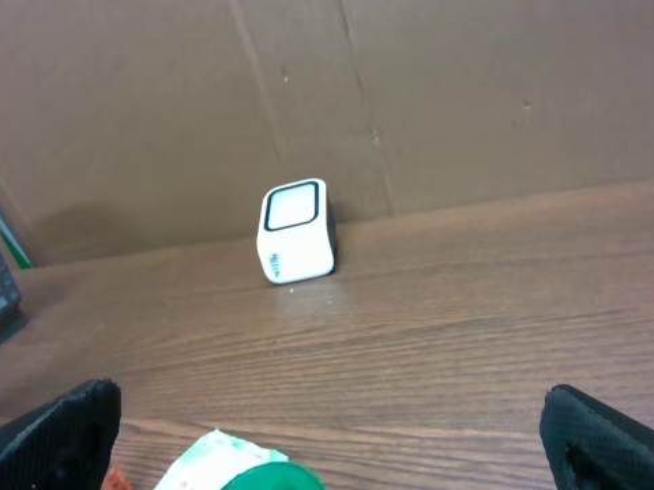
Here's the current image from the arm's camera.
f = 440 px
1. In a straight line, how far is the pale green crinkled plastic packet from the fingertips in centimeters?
23.8
